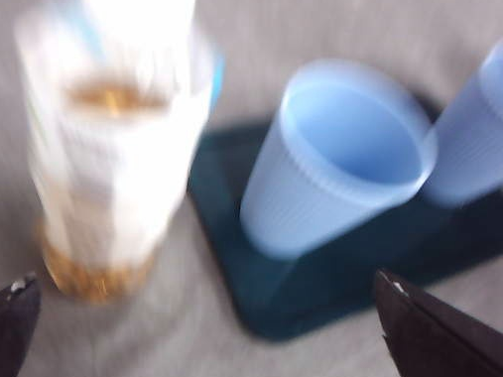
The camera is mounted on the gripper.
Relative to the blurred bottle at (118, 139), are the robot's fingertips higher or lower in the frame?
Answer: Lower.
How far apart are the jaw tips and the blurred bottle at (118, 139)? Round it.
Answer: 2 inches.
